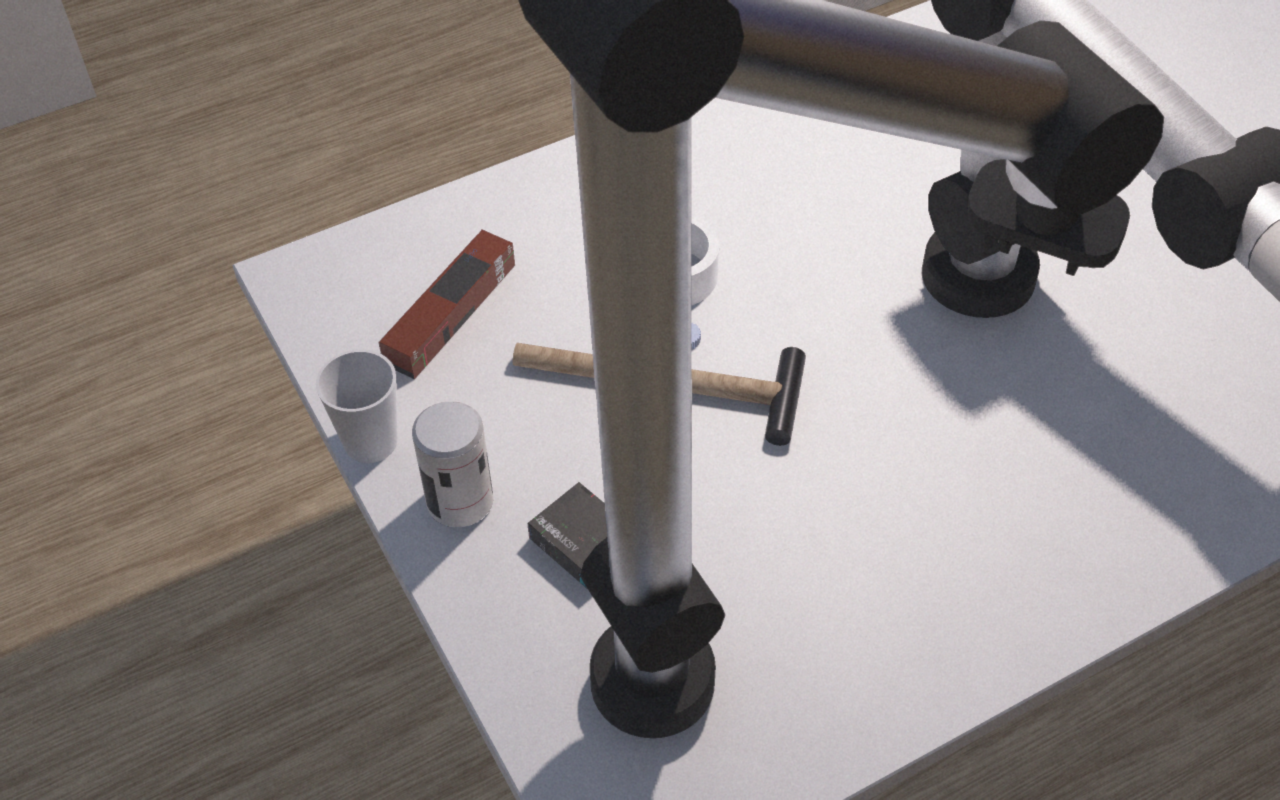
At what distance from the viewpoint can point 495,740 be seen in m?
1.38

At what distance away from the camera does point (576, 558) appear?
146.0 centimetres

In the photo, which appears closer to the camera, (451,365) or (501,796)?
(451,365)

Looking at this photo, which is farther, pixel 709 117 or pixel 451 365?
pixel 709 117

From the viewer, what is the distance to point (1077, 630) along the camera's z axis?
1.44m

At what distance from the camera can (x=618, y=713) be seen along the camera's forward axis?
1.36 meters

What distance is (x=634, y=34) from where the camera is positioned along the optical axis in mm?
767

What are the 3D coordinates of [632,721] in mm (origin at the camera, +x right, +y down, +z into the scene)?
(-7, 279, 1353)

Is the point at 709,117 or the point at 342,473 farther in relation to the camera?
the point at 709,117

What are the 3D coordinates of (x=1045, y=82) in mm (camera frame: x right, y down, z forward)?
(246, -193, 947)

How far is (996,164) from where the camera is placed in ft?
3.78

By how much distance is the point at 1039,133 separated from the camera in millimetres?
954

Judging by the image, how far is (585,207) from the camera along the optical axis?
911 millimetres

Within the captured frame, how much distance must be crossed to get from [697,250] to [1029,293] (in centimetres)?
36.2

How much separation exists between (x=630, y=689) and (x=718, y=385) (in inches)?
14.35

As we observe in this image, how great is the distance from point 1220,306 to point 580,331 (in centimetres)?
69.1

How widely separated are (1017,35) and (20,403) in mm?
1933

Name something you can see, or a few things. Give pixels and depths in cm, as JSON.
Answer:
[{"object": "box", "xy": [570, 528], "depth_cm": 148.1}, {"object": "cup", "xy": [356, 390], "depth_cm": 156.1}]
